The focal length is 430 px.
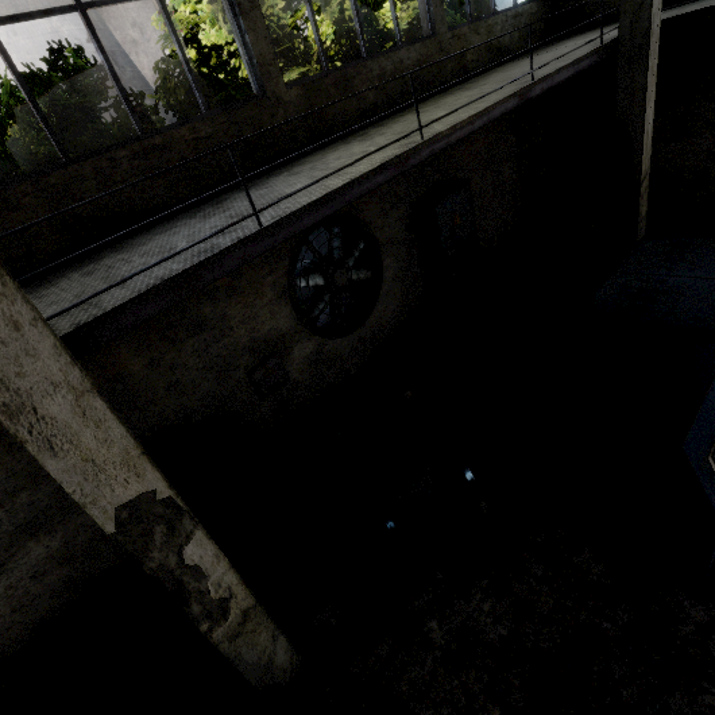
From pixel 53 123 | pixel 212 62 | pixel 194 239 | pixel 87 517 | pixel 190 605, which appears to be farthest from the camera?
pixel 53 123

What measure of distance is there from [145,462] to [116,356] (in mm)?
3072

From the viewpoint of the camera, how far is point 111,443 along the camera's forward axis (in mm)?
2634

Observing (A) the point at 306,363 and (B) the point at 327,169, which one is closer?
(B) the point at 327,169

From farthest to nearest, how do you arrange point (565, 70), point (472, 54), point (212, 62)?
1. point (212, 62)
2. point (472, 54)
3. point (565, 70)

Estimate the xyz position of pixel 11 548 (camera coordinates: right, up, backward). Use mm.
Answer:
(-4118, -2259, -4964)

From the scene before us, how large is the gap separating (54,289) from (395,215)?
5996 mm

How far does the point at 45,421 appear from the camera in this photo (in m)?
2.35

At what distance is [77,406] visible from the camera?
245cm

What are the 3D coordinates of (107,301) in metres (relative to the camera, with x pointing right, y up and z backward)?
(-1.85, 0.42, -3.10)

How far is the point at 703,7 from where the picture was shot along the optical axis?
24.0 feet

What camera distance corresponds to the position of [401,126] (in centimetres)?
625

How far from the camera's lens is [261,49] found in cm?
574

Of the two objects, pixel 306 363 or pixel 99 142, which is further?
pixel 99 142

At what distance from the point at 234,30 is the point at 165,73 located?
27.4 feet

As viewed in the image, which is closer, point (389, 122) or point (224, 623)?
point (224, 623)

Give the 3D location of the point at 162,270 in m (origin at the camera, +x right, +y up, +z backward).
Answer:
(-1.57, 0.70, -3.38)

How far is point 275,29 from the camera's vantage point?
11.1 meters

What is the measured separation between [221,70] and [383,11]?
495 centimetres

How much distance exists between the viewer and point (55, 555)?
5328 mm

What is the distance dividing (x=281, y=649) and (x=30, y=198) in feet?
17.2

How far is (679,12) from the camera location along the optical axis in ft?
25.3

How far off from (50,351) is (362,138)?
5.52 m
